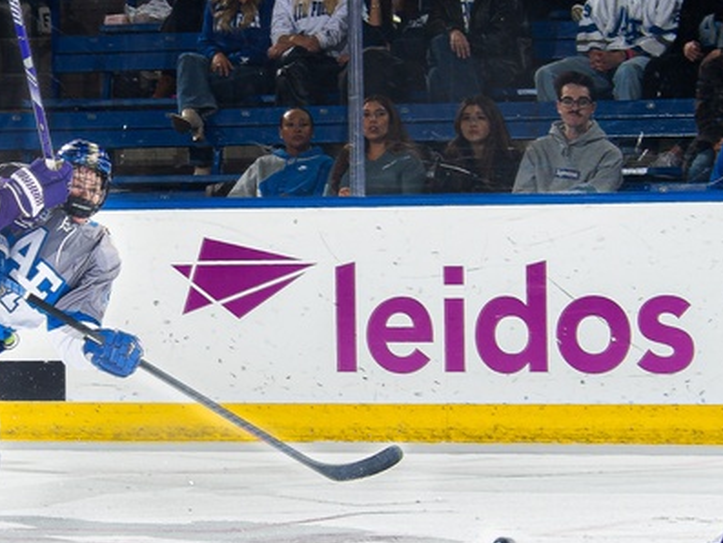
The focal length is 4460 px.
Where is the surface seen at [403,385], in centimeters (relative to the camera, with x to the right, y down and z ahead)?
(17, 45, 1775)

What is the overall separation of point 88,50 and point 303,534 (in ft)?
17.9

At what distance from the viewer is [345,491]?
15409mm

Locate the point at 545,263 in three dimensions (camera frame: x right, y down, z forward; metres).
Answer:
(0.72, -0.03, 17.48)

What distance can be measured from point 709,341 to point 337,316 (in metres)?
1.60

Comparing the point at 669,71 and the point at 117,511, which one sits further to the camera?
the point at 669,71

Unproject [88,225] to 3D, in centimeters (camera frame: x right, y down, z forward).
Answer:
(-99, -17, 1616)

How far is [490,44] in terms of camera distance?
57.6 ft

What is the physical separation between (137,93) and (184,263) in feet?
2.40

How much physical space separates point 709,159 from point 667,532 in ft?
14.5

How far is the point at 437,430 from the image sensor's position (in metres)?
17.7

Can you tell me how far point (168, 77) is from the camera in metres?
18.3

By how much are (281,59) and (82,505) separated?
367 centimetres

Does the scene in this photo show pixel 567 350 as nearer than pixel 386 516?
No

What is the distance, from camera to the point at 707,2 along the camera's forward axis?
17329 mm

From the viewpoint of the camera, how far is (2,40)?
18.4 m

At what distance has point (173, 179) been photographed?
719 inches

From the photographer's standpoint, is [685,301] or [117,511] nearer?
[117,511]

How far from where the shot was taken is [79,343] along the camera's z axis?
16.4m

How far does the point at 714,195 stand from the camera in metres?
17.2

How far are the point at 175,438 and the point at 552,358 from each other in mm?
1792
